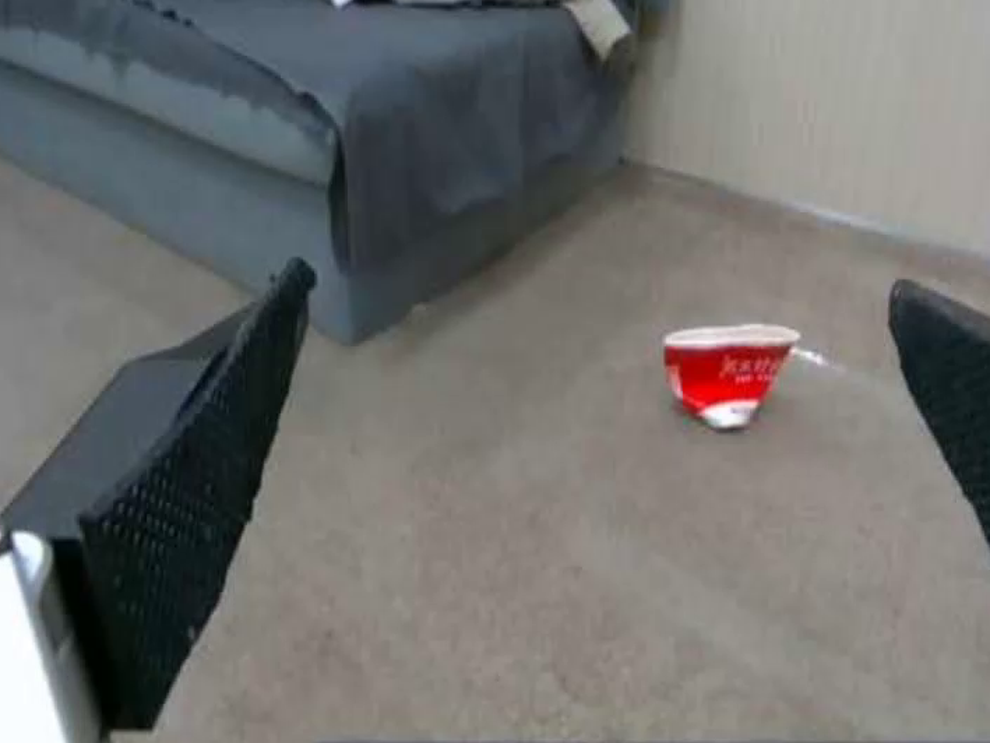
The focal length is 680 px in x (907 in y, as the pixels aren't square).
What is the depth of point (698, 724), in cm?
51.9
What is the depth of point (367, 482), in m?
0.715
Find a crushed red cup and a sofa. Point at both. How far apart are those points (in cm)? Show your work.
Crushed red cup: at (726, 372), depth ~ 77.7 cm
Sofa: at (296, 90), depth ~ 76.5 cm
Difference in the image plane ~ 54.2 cm
Depth difference = 77.7 - 76.5 = 1.2 cm
Total distance = sqrt(difference in the image plane**2 + depth difference**2) = sqrt(54.2**2 + 1.2**2) = 54.2 cm
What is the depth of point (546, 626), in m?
0.584
